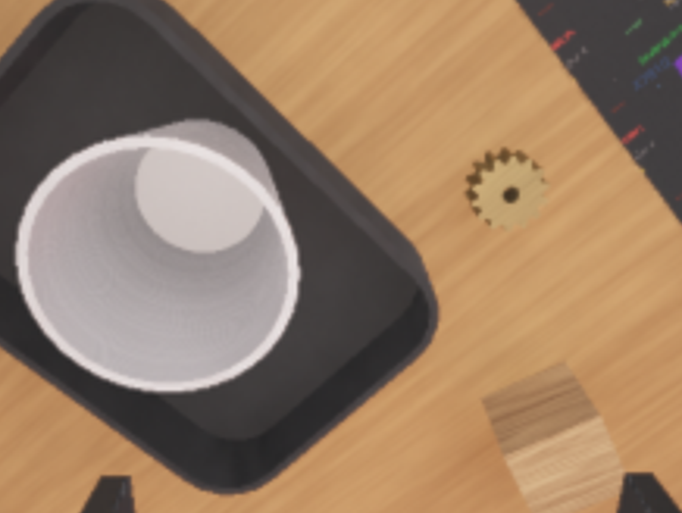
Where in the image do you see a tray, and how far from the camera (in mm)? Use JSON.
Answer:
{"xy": [111, 98], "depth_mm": 279}

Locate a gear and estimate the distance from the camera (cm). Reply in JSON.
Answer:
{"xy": [514, 198], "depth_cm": 29.2}

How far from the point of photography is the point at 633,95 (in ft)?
3.116

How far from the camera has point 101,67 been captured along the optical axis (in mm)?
274

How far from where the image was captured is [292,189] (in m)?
0.296

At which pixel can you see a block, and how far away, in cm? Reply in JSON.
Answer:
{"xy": [555, 442], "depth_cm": 30.1}

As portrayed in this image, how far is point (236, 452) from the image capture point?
0.336m

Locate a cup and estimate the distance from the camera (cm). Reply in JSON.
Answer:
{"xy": [161, 258], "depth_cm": 28.7}

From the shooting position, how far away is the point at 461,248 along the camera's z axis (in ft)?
1.028
